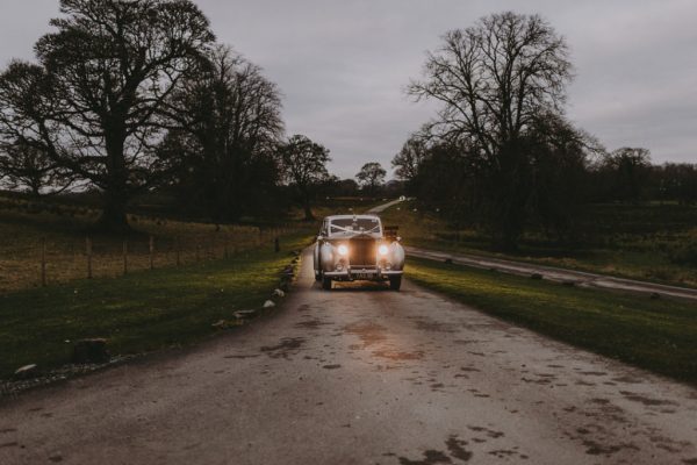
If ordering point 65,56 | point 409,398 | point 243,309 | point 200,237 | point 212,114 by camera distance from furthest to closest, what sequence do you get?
point 200,237 > point 212,114 > point 65,56 > point 243,309 > point 409,398

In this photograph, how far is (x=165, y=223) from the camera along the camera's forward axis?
4981 cm

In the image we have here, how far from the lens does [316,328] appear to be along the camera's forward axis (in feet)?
34.2

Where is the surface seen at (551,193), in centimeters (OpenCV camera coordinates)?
(1377, -264, 3588)

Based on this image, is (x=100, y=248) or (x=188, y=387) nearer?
(x=188, y=387)

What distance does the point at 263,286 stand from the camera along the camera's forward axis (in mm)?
16703

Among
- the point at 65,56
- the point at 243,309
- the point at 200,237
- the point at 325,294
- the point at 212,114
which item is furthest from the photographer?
the point at 200,237

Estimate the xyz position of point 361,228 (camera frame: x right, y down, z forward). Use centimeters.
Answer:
(44, -14, 1756)

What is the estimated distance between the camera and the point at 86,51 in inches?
1229

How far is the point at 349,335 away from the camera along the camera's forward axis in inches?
382

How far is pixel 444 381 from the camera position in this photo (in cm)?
677

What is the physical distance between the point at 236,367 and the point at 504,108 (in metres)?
34.7

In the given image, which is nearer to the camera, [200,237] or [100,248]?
[100,248]

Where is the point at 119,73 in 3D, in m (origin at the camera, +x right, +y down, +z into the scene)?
(-14.39, -9.94, 33.12)

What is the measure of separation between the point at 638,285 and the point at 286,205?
173ft

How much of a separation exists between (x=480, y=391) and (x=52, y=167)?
33.8m

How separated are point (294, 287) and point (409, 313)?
19.0ft

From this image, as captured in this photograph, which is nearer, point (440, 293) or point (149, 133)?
point (440, 293)

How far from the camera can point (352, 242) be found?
16.5 metres

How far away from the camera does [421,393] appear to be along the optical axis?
6.29 m

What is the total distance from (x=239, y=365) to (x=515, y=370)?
3.92 metres

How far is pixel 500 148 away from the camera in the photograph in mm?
37906

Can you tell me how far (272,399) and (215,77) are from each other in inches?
1380
